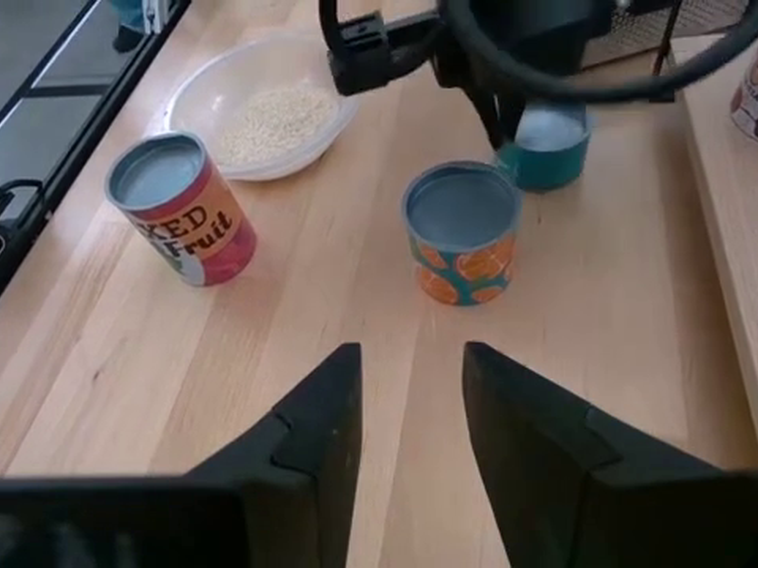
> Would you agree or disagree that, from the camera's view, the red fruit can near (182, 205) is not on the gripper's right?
agree
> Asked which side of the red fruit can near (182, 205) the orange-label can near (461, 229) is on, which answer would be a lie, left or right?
left
